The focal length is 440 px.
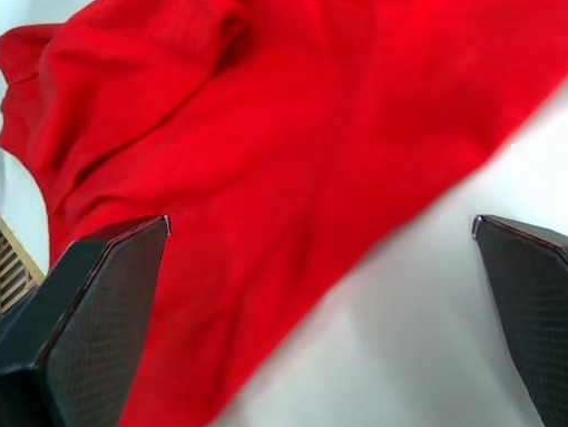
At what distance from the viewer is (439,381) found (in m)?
0.10

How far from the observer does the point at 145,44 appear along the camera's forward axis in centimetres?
16.3

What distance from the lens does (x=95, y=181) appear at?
0.17 metres

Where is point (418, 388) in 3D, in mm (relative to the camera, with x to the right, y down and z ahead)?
(31, 40, 100)

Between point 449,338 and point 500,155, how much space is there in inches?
1.70

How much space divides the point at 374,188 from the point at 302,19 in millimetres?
61

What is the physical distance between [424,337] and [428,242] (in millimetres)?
22

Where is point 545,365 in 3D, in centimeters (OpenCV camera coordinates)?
(4.5, 2.6, 7.4)

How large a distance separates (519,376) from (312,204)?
6.2 centimetres

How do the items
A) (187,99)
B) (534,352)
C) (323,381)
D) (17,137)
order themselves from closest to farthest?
1. (534,352)
2. (323,381)
3. (187,99)
4. (17,137)

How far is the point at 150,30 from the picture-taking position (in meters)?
0.16

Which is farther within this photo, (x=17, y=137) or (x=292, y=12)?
(x=17, y=137)

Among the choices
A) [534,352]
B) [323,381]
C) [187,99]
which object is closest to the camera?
[534,352]

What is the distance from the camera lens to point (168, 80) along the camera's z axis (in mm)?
161

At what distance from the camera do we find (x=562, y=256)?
69 mm

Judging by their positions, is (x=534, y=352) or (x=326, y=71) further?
(x=326, y=71)

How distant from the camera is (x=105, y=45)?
0.17 meters

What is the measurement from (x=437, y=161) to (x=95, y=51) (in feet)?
0.45

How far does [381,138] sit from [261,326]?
0.06 m

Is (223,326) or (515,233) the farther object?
(223,326)

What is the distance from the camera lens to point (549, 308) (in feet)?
0.24

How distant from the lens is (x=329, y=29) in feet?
0.41

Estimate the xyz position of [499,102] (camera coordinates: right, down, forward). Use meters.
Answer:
(0.048, -0.025, 0.094)
